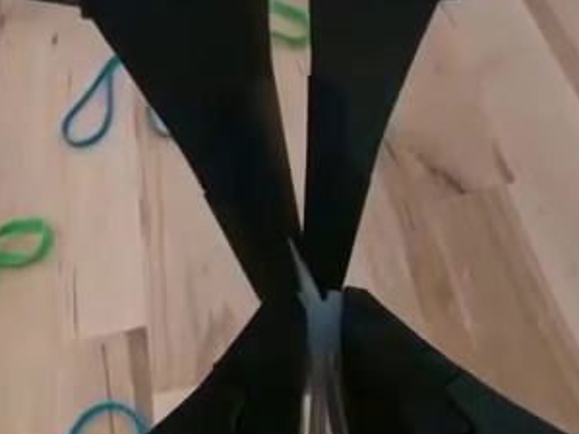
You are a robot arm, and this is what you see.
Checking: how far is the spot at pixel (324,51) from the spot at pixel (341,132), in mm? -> About 14 mm.
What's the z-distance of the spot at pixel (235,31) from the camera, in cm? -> Approximately 9.5 cm.
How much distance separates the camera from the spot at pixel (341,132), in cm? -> The depth is 10.2 cm.
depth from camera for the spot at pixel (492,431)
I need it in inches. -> I'd say 2.4 in.
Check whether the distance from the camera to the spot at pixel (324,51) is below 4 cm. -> no
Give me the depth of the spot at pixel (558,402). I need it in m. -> 0.240 m, roughly.
